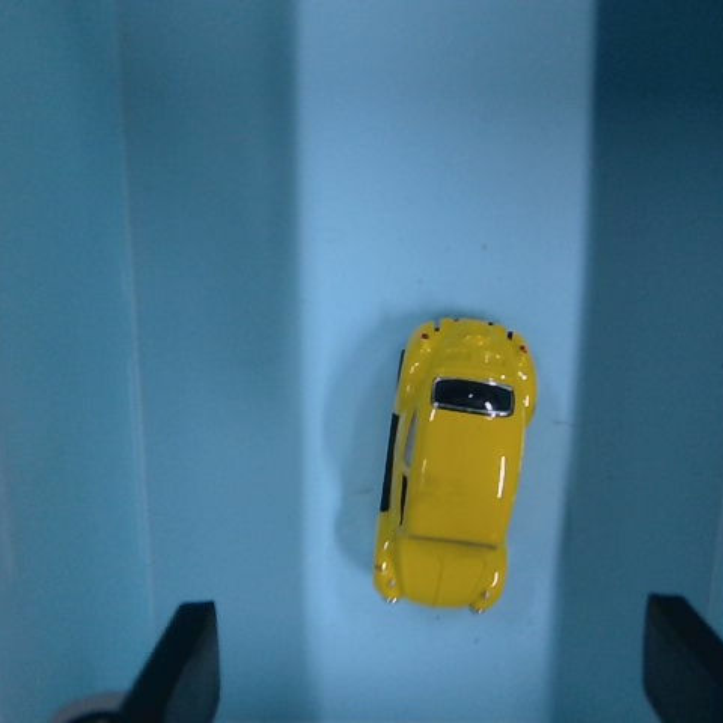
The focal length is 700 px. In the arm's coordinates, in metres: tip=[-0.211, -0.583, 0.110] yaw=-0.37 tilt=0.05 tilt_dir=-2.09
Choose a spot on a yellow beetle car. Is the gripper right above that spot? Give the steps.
Yellow beetle car: pixel (467, 372)
Where the gripper would land: (415, 515)
Offset right in the image ≈ 0.018 m
Offset up in the image ≈ 0.045 m
Image right, in the arm's axes = (cos(yaw), sin(yaw)) = (cos(-0.37), sin(-0.37)) = (0.932, -0.362)
Image up, in the arm's axes = (-sin(yaw), cos(yaw)) = (0.362, 0.932)
Move = offset right * image right + offset up * image up = 0.018 * (0.932, -0.362) + 0.045 * (0.362, 0.932) = (0.033, 0.035) m
Target = tip + move = (-0.211, -0.583) + (0.033, 0.035) = (-0.178, -0.548) m
Length of the move = sqrt(0.033^2 + 0.035^2) = 0.048 m
Lined up (within 0.02 m)? 0.048 >= 0.02, so no
